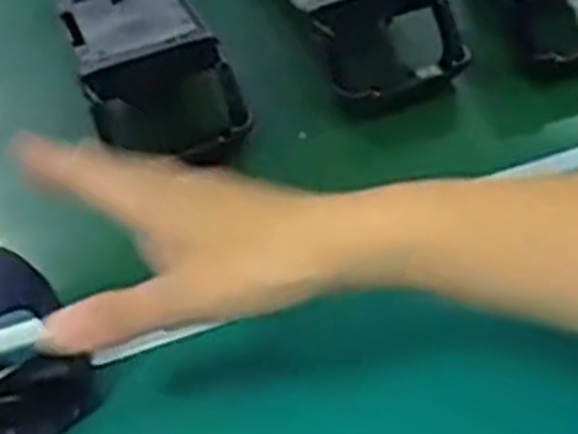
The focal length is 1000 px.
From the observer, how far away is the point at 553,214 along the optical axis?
13.68 inches

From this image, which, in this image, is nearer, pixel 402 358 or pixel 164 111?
pixel 402 358

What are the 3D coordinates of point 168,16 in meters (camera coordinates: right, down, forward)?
(-0.072, -0.120, 0.618)

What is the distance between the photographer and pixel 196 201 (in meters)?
0.40

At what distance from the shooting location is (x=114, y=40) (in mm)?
601

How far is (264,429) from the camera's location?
452 mm

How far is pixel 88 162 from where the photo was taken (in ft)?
1.37

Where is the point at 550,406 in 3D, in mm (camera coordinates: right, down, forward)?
(118, 86, 441)

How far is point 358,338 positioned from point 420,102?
7.24 inches

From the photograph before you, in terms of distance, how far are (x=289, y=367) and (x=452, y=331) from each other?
7.7 centimetres

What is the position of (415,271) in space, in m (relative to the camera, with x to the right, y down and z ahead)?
(0.047, 0.020, 0.370)

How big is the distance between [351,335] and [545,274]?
12.8 centimetres

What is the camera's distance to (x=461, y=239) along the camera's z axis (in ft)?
1.17

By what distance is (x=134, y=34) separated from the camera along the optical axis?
0.60 m

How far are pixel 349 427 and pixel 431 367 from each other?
0.153 ft

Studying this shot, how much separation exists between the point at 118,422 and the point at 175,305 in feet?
0.31

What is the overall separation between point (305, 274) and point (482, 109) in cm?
23.9

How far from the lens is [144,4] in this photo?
635 mm

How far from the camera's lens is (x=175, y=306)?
1.246 feet
